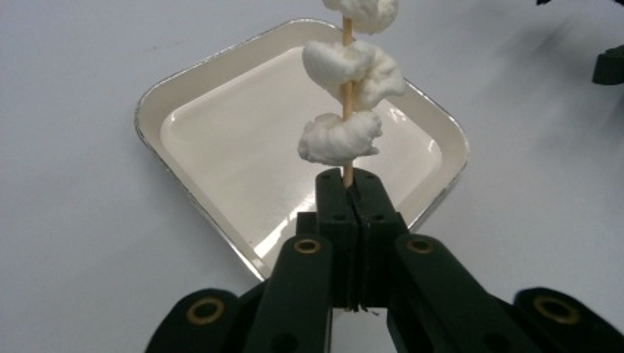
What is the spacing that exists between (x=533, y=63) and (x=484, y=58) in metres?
0.046

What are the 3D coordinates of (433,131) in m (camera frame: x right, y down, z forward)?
(0.079, -0.029, 0.208)

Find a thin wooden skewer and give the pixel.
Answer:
[348,40]

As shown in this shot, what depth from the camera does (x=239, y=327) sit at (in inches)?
2.25

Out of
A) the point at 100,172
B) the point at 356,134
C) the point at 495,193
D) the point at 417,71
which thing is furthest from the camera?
the point at 417,71

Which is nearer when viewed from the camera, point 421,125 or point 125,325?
point 125,325

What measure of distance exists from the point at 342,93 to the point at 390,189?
107 millimetres

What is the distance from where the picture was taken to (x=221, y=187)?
16.9 centimetres

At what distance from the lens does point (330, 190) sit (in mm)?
93

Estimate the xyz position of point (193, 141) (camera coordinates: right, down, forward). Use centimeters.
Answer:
(-6.7, -2.0, 18.0)

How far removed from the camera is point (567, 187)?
0.691ft

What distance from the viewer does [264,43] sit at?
0.691ft

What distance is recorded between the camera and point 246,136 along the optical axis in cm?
18.8

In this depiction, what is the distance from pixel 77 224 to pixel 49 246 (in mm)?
14

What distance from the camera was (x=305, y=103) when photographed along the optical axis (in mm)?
207

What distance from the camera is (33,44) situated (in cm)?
19.7

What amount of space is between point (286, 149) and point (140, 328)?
0.369 feet

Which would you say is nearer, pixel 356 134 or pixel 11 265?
pixel 356 134

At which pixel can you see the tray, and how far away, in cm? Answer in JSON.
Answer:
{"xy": [221, 138], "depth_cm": 18.4}
